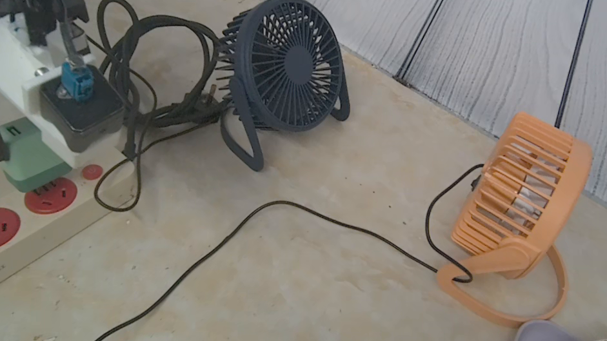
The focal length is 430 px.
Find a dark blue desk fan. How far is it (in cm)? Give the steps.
Position in the image: (284, 64)
Endpoints: (237, 15), (306, 131)
Span in pixels = sqrt((306 - 237)**2 + (131 - 15)**2) = 135 px
Actual span ~ 12.3 cm
Depth = focal length * actual span / span in pixels = 430 * 12.3 / 135 = 39.2 cm
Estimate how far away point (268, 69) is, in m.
0.409
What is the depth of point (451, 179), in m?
0.492
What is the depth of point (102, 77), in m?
0.239
